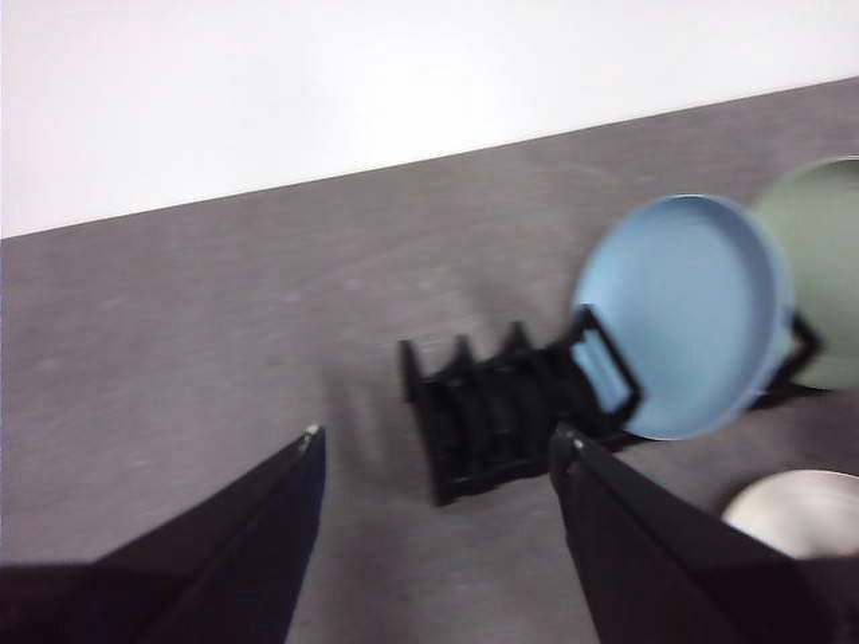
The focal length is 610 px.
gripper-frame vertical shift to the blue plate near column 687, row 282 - 0.077m down
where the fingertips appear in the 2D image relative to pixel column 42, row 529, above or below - above
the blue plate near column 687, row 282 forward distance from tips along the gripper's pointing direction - 0.381m
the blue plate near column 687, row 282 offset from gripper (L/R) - 0.209m right
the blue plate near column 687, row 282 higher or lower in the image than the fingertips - higher
